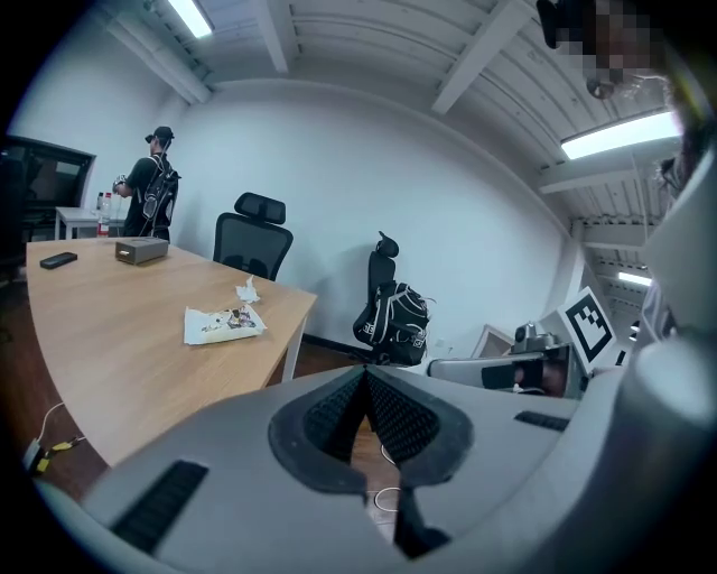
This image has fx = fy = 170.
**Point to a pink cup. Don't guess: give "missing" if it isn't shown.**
missing

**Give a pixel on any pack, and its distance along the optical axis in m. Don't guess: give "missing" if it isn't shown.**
column 224, row 324, 0.282 metres

